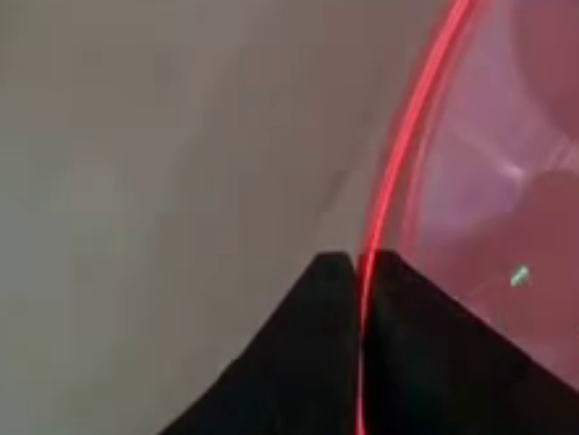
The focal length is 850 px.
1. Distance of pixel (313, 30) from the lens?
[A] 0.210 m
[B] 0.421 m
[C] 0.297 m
[A]
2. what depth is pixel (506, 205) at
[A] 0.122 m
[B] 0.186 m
[A]
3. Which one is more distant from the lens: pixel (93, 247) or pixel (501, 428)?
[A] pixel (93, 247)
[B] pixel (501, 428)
[A]
